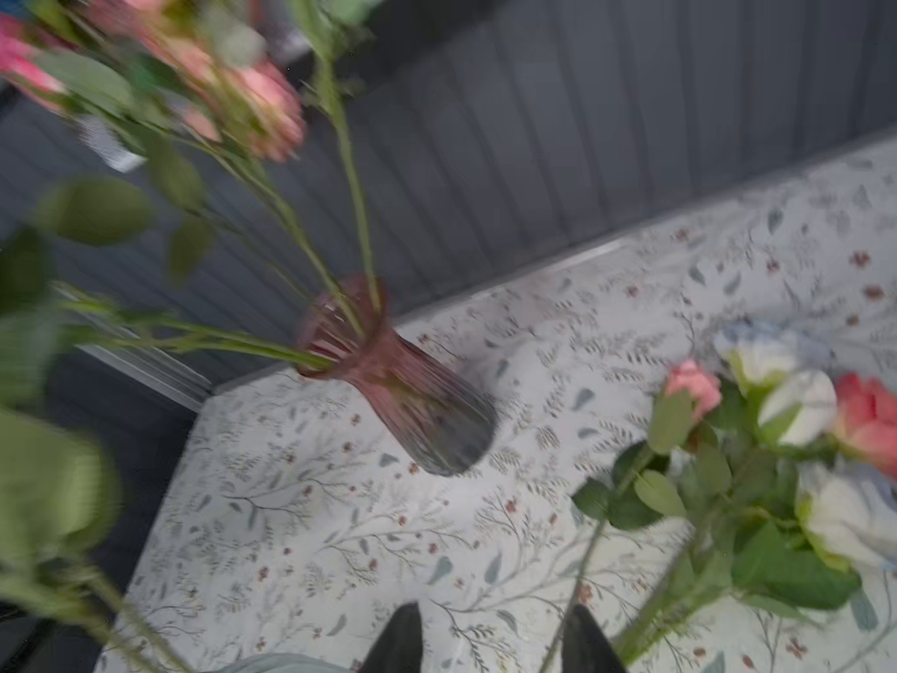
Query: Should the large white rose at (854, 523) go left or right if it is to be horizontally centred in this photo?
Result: left
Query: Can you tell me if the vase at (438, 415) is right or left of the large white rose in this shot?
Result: left
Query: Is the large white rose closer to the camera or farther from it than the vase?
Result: closer
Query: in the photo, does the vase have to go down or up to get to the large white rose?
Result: down
